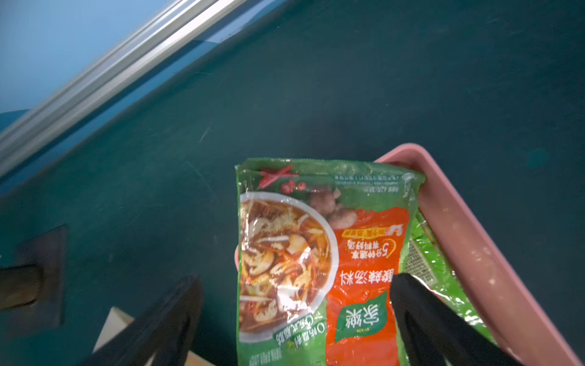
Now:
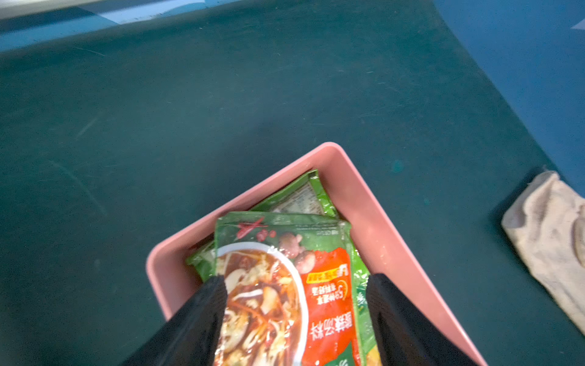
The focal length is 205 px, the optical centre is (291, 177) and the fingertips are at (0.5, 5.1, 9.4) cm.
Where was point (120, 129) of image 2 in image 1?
[224, 134]
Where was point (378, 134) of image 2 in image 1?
[503, 113]
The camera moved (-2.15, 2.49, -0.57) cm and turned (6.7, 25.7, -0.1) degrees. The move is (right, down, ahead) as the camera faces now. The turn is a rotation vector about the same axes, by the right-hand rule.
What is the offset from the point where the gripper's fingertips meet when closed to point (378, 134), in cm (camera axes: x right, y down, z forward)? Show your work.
Match in image 1: (503, 113)
Lens distortion: small
Without the rotation = (503, 113) rotated by (-6.7, -25.7, 0.1) degrees = (364, 152)
Shift in y = 152 − 134 = 18 px
Pixels from centre = 152 − 177 = -25 px
Depth = (focal length × move down − pixels from centre × move ahead) ÷ shift = (205 × 2.49 − (-25) × (-0.57)) ÷ 18 = (510.45 − 14.25) ÷ 18 = 496.2 ÷ 18 = 27.6 cm
Right of the camera ≈ 11.7 cm
Down from the camera ≈ -5.4 cm
Offset = (right, down, depth) − fingertips = (11.7, -5.4, 27.6) − (0.5, 5.1, 9.4) = (11.2, -10.5, 18.2) cm
Between the fingers? no
